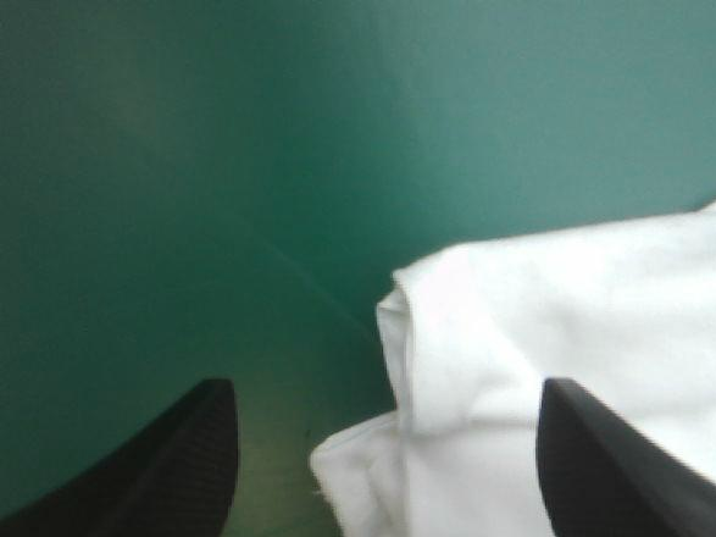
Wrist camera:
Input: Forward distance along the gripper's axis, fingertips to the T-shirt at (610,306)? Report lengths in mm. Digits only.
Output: 47
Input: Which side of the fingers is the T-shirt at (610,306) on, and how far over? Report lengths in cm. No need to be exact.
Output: right: 6
